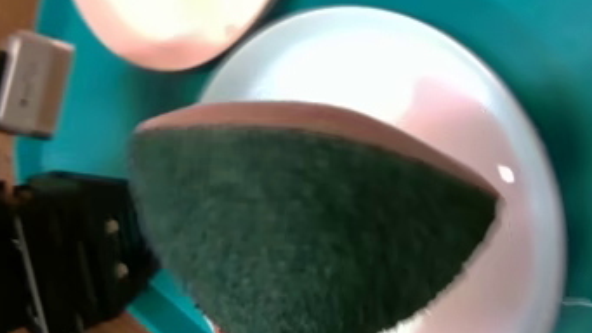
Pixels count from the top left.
- viewer distance to the spot at pixel column 306, row 158: 0.07m
- nearer to lens (the spot at pixel column 528, row 91 / the spot at pixel column 131, row 96): the spot at pixel column 528, row 91
- the spot at pixel column 110, row 155 z distance from camera: 0.36m
- distance from the spot at pixel column 441, row 117 to the spot at pixel column 131, row 96: 0.20m
- dist the spot at pixel column 110, row 155 to the spot at pixel column 528, row 91: 0.25m
- the spot at pixel column 414, row 9 camera distance: 0.24m
